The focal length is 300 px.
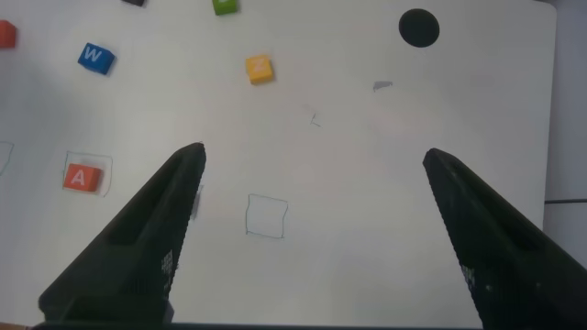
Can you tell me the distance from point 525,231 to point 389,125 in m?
0.334

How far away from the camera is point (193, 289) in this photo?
356 millimetres

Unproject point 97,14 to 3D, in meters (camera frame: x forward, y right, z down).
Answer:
(0.393, -0.259, -0.206)

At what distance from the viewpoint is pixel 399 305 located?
0.367m

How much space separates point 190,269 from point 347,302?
7.70 inches

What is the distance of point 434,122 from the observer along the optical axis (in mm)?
401

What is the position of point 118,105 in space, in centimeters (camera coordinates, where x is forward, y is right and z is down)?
(37.9, -22.1, -8.0)

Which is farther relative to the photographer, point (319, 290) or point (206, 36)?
point (206, 36)

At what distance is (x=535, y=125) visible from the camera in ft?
1.340

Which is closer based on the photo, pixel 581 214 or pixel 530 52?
pixel 581 214

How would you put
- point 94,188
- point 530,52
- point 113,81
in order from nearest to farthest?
1. point 94,188
2. point 113,81
3. point 530,52

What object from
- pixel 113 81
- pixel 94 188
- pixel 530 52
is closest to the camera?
pixel 94 188

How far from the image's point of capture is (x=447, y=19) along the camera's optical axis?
1.382 feet

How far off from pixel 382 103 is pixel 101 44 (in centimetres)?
38.0

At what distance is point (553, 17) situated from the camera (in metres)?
0.431

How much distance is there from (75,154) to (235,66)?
9.03 inches

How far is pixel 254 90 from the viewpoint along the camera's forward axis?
1.287ft

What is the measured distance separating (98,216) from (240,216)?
17.3cm

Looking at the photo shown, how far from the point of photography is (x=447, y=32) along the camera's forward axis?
419mm

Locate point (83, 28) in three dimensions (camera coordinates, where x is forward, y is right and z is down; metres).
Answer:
(0.390, -0.276, -0.185)

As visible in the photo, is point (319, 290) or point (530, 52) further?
point (530, 52)

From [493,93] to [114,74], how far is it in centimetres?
51.4

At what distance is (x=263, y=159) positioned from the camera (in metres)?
0.381
